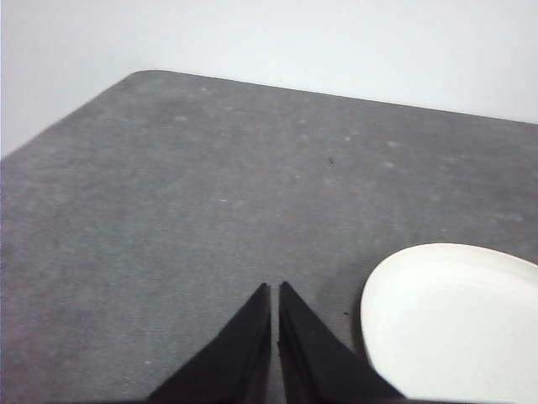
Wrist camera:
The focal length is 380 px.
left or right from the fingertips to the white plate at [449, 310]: right
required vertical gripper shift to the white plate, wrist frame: down by 10.8 centimeters
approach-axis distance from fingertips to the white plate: 13.9 centimeters
